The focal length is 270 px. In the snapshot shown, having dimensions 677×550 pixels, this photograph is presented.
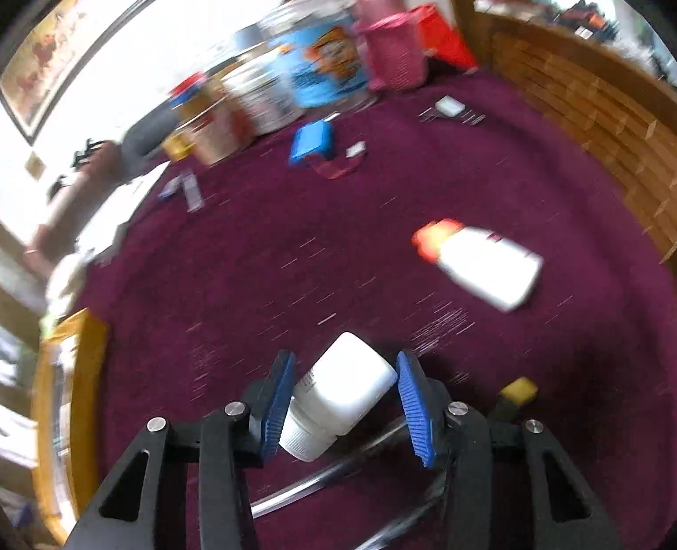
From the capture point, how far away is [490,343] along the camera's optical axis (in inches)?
4.63

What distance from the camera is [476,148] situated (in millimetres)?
193

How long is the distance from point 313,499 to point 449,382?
91 millimetres

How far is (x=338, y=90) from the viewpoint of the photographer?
0.263 metres

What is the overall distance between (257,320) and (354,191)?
12.0 centimetres

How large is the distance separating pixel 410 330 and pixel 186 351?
16.0cm

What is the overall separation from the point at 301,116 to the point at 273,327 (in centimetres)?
29.9

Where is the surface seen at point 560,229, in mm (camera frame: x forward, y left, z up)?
(133, -146, 32)

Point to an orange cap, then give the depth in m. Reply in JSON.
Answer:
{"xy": [436, 239], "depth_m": 0.143}

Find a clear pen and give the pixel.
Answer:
(328, 476)

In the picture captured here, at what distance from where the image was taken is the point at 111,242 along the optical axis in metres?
0.313

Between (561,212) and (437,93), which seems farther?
(437,93)

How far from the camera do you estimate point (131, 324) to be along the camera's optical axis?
0.218m

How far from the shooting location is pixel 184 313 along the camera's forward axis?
196 millimetres

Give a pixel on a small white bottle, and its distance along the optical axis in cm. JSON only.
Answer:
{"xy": [341, 396], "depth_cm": 9.8}

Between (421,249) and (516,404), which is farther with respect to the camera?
(421,249)

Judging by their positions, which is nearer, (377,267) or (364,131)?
(377,267)

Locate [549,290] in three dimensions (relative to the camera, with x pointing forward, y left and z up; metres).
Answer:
(0.118, -0.118, -0.007)

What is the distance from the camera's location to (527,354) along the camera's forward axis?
10.8 centimetres

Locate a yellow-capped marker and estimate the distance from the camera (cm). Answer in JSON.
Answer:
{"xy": [515, 394], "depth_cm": 9.2}

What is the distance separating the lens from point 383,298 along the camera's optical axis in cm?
15.0
